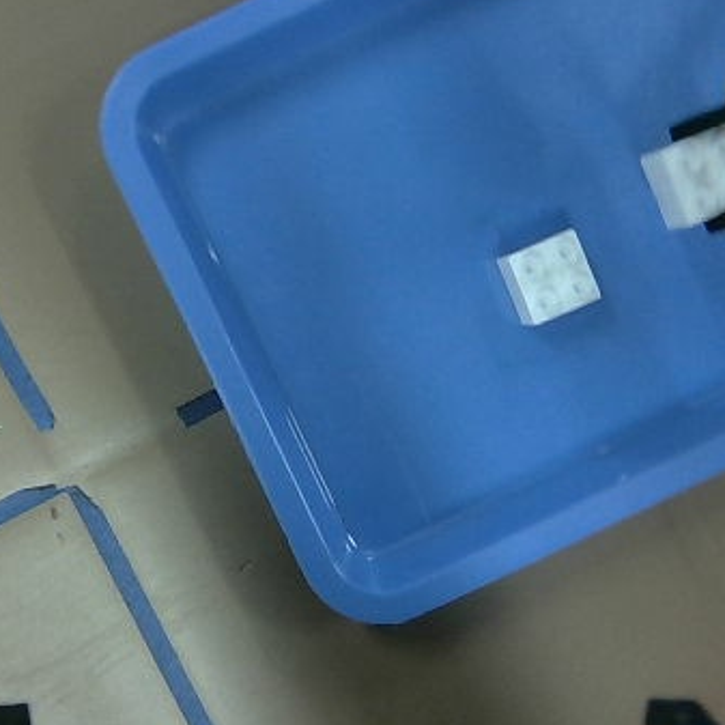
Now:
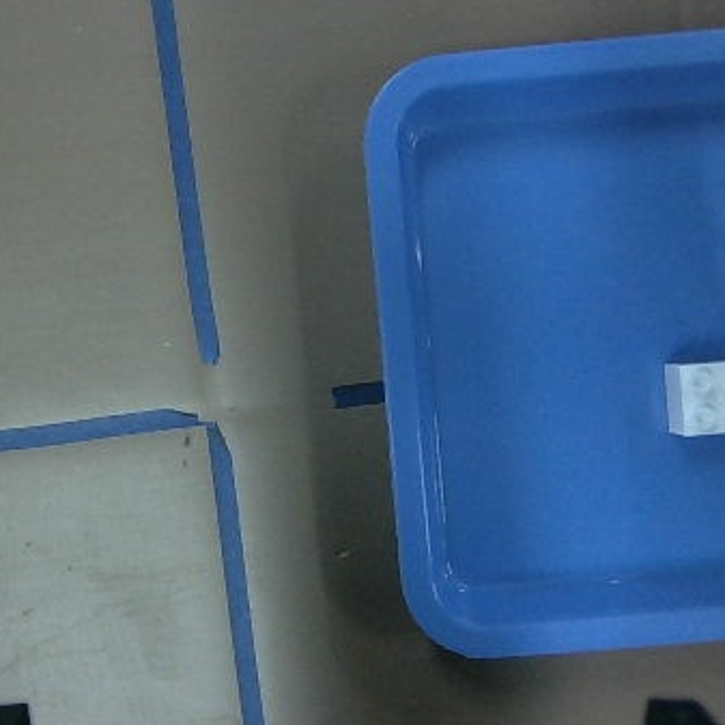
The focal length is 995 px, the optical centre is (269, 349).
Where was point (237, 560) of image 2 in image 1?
[145, 610]
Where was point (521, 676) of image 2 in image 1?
[461, 616]
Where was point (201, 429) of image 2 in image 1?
[62, 496]
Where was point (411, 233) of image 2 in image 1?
[192, 231]
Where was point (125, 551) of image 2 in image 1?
[33, 643]
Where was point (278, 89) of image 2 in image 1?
[11, 135]
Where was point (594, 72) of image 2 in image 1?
[306, 10]
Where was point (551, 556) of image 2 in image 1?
[446, 492]
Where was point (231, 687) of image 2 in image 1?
out of view
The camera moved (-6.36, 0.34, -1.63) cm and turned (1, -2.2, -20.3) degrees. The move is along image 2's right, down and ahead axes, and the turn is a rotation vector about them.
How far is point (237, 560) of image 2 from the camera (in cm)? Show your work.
Same point in image 1: (145, 610)
Lens distortion: small
With the camera's turn undone = (145, 610) rotated by (-1, 2.2, 20.3) degrees = (97, 574)
Disparity in x = 97 - 237 = -140 px
Pixels from centre = 97 - 269 = -172 px
Depth = (focal length × move right - pixels from centre × move ahead) / disparity = (995 × (-6.36) - (-172) × (-1.63)) / (-140) = (-6328.2 - 280.36) / (-140) = -6608.56 / (-140) = 47.2 cm
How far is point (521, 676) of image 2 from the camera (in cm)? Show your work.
Same point in image 1: (461, 616)
Lens distortion: small
With the camera's turn undone = (461, 616) rotated by (-1, 2.2, 20.3) degrees = (392, 694)
Disparity in x = 392 - 521 = -129 px
Pixels from centre = 392 - 269 = 123 px
Depth = (focal length × move right - pixels from centre × move ahead) / disparity = (995 × (-6.36) - 123 × (-1.63)) / (-129) = (-6328.2 - (-200.49)) / (-129) = -6127.71 / (-129) = 47.5 cm
